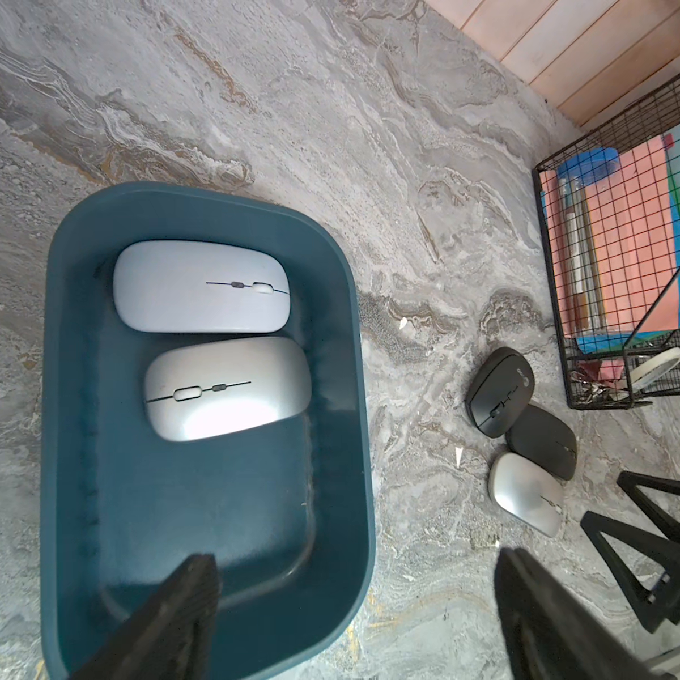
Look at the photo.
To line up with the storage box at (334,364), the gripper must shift left.
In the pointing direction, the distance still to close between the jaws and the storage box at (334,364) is 6.9 inches.
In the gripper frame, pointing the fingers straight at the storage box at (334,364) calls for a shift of 0.6 inches to the left and 1.8 inches down.
